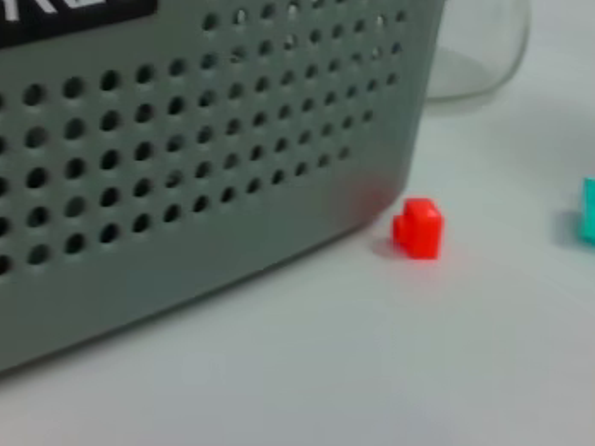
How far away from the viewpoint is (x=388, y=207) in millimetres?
370

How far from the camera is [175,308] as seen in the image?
30.9cm

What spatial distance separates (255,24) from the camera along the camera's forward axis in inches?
10.74

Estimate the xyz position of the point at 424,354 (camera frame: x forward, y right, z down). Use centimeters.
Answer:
(30.4, 3.7, 3.8)

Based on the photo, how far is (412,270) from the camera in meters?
0.347

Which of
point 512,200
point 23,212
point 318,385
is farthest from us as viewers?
point 512,200

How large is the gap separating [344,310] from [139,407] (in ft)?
0.258

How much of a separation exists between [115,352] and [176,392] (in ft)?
0.078

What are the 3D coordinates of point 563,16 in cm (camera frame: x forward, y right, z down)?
(66.1, 16.6, -13.0)

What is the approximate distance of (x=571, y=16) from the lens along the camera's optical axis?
0.663 metres

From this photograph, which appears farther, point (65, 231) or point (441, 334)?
point (441, 334)

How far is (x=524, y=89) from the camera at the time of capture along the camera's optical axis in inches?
20.72

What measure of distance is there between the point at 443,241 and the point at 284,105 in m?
0.098

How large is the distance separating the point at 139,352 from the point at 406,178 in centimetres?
12.9

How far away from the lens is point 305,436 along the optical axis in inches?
10.44

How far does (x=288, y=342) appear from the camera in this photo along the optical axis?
0.990ft

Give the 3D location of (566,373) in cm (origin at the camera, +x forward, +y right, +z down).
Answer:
(30.3, 7.7, 4.3)

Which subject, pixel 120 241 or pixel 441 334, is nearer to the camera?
pixel 120 241

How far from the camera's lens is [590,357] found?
31.2 centimetres

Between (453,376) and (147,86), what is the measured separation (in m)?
0.119

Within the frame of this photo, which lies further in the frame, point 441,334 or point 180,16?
point 441,334

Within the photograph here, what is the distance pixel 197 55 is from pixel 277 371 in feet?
0.296

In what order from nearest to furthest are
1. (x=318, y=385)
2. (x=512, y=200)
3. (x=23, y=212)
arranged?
(x=23, y=212)
(x=318, y=385)
(x=512, y=200)
